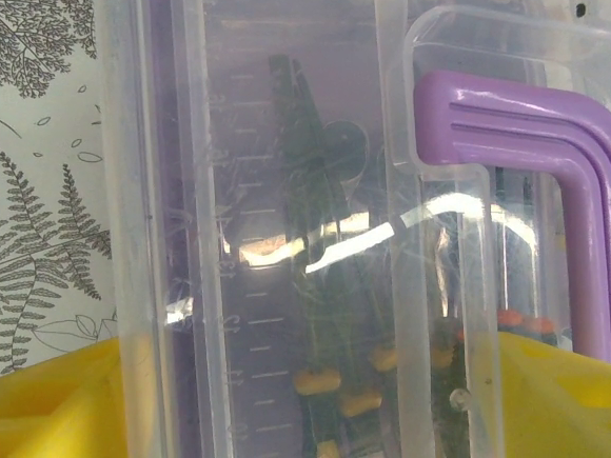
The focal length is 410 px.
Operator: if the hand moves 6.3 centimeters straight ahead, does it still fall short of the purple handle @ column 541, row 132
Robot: No.
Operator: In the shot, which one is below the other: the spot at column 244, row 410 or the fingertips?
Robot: The spot at column 244, row 410.
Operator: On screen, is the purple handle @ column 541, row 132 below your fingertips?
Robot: No.
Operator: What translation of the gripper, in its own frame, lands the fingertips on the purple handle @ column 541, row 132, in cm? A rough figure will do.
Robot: 6 centimeters right; 4 centimeters up; 4 centimeters forward.
